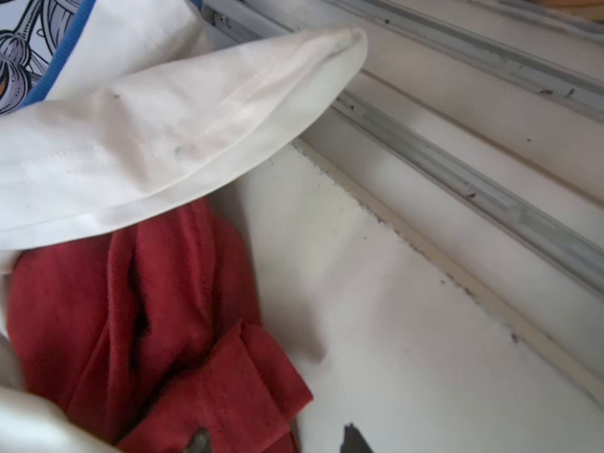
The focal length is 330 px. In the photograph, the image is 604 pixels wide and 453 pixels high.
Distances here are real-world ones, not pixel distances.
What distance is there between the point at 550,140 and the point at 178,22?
0.511ft

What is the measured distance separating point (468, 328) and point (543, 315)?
1.9 centimetres

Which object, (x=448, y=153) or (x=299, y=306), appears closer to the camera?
(x=448, y=153)

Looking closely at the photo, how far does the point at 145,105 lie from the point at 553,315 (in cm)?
15.1

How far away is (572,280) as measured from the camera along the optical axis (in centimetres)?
9.9

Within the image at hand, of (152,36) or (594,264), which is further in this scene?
(152,36)

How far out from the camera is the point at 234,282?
15.0 centimetres

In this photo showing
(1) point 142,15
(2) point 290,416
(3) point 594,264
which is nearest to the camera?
(3) point 594,264

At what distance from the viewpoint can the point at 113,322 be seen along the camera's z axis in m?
0.118

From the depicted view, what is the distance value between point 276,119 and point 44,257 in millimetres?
105

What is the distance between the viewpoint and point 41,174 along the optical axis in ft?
0.383

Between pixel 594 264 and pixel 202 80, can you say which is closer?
pixel 594 264

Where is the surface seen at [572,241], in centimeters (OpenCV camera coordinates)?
(7.9, 0.5, 10.4)

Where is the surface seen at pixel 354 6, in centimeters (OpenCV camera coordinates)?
(2.7, -10.9, 18.9)

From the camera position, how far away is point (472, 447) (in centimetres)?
10.3

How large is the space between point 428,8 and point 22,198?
186 millimetres

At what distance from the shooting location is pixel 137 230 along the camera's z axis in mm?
129

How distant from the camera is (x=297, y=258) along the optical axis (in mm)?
152

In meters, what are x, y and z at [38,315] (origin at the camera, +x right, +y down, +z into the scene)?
(-0.104, 0.033, 0.120)

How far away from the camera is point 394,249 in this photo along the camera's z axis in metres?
0.122

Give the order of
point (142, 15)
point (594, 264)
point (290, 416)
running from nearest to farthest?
point (594, 264) → point (290, 416) → point (142, 15)

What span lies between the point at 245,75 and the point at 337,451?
0.473 feet

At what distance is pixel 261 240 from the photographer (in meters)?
0.167
